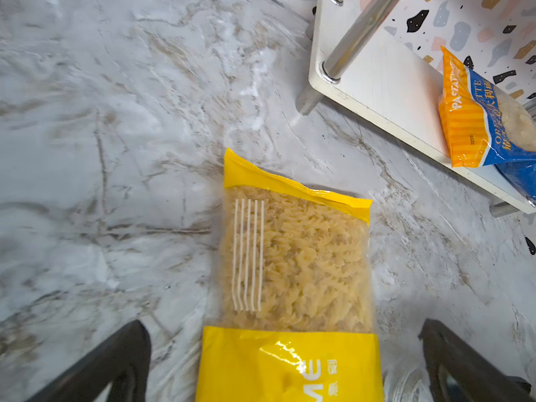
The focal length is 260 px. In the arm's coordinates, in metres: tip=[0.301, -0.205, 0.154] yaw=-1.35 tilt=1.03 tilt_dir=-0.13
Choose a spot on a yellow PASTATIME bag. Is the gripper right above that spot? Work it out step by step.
Yellow PASTATIME bag: pixel (263, 370)
Where the gripper would land: (202, 340)
Error right in the picture ~ 0.035 m
Error up in the picture ~ -0.017 m
Picture right, in the arm's axes = (cos(yaw), sin(yaw)) = (cos(-1.35), sin(-1.35)) = (0.219, -0.976)
Picture up, in the arm's axes = (-sin(yaw), cos(yaw)) = (0.976, 0.219)
Move = error right * picture right + error up * picture up = 0.035 * (0.219, -0.976) + (-0.017) * (0.976, 0.219) = (-0.009, -0.038) m
New position = tip + move = (0.301, -0.205) + (-0.009, -0.038) = (0.292, -0.243) m
Distance to move = sqrt((-0.009)**2 + (-0.038)**2) = 0.039 m
Lined up (within 0.02 m)? 0.039 >= 0.02, so no
